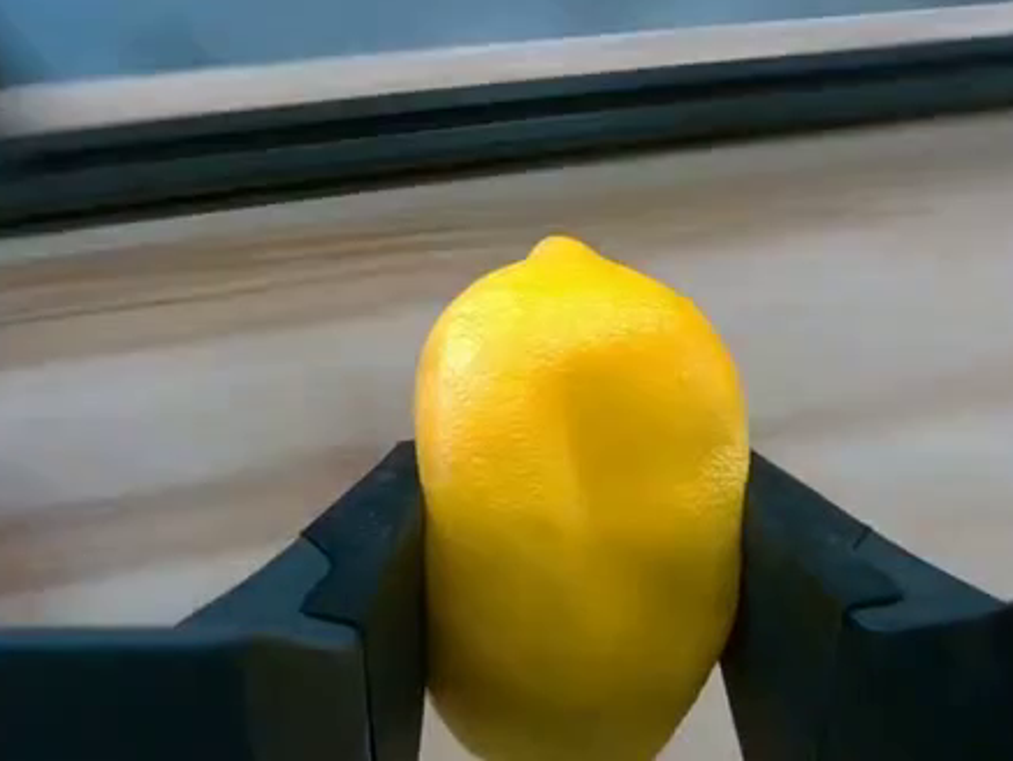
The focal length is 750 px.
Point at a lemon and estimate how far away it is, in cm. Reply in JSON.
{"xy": [585, 504], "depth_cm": 8.2}
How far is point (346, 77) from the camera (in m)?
0.214
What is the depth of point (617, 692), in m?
0.081
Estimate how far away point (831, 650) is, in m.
0.066
